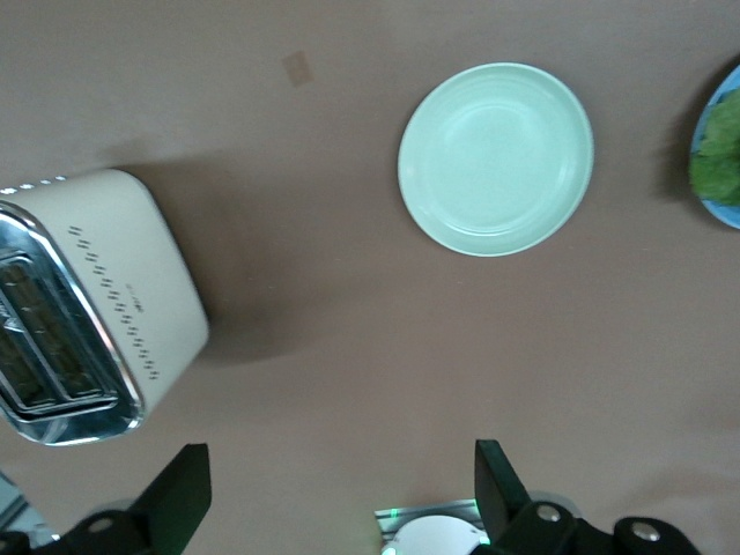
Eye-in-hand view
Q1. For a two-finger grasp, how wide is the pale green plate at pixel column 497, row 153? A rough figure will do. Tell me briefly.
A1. About 20 cm, judging by the image.

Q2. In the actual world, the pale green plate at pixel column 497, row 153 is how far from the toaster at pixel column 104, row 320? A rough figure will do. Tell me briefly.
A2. About 42 cm.

